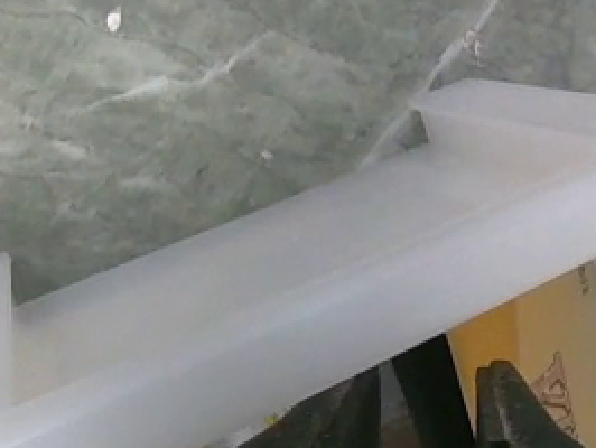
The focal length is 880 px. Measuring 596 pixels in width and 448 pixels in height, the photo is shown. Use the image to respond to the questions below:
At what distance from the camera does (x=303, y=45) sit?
0.548 ft

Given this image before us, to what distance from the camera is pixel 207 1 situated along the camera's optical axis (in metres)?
0.161

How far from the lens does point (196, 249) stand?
6.25 inches

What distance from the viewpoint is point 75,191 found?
16.1 centimetres

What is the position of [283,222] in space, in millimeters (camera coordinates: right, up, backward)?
(-2, 0, -157)

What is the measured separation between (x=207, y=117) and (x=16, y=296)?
0.045 metres

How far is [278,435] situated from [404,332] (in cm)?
2.3

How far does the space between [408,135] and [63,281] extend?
70 millimetres

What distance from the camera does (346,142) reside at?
0.173 m

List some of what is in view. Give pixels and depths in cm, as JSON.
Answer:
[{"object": "small white tray", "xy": [399, 252], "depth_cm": 9.6}]

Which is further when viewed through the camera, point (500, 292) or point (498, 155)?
point (498, 155)

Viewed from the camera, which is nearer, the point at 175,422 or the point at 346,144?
the point at 175,422

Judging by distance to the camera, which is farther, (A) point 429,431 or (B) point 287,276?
(A) point 429,431

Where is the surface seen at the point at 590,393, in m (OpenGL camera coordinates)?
(0.065, -0.038, -0.189)

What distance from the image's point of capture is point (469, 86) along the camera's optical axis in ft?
0.546

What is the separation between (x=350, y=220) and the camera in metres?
0.148

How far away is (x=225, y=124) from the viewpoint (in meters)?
0.166
